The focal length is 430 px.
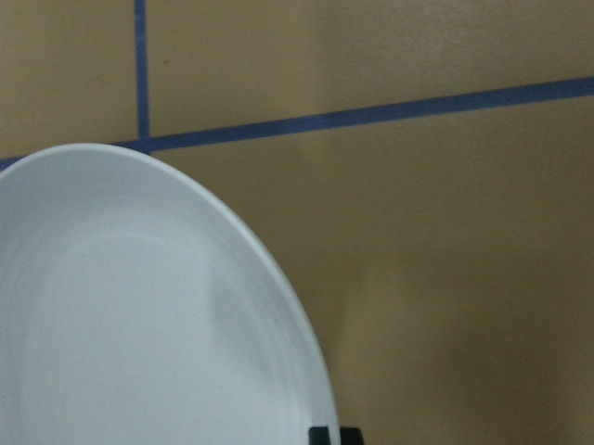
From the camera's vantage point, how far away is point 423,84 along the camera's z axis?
0.25m

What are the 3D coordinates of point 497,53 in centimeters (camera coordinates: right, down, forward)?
(11.1, -9.3, 23.7)

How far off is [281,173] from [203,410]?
143 millimetres

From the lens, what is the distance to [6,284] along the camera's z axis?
8.10 inches

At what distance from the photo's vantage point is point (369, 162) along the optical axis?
0.25 meters

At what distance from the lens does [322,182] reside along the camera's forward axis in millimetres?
261

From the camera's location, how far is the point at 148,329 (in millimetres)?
188

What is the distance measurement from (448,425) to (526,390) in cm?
4.6

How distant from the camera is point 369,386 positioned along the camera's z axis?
24.8cm

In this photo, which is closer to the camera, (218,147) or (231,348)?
(231,348)

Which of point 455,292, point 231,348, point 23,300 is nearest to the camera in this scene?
point 231,348

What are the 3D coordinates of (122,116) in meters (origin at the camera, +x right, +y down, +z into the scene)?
(-0.122, -0.073, 0.300)

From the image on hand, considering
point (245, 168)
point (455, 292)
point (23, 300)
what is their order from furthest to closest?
point (245, 168)
point (455, 292)
point (23, 300)

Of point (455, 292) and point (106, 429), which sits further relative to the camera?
point (455, 292)

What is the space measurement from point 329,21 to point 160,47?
119 millimetres

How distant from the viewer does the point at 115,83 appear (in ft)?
0.99

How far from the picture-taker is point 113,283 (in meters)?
0.19

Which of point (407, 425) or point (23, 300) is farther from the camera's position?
point (407, 425)

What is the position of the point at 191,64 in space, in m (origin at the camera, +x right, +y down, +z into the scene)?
(-0.071, -0.105, 0.287)

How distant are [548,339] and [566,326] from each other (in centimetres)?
1.1

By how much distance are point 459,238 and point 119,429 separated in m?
0.20

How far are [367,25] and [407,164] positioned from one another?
87mm

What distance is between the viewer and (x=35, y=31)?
0.32m
